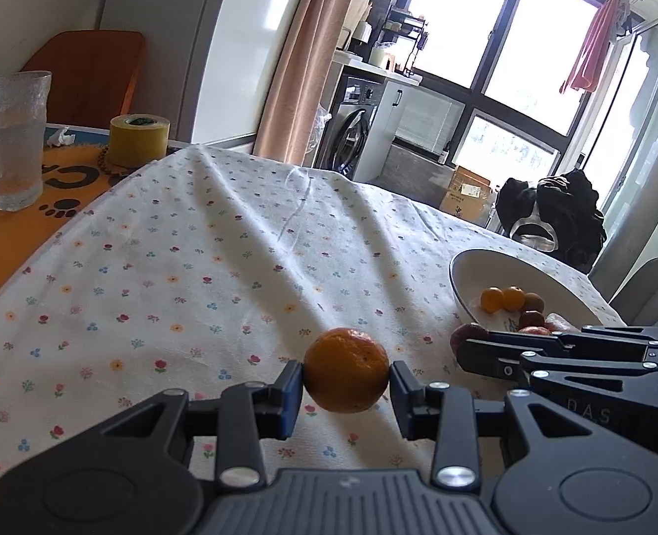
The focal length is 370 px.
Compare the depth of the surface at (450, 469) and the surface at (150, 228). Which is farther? surface at (150, 228)
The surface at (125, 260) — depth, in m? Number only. 0.249
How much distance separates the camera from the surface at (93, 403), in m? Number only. 0.154
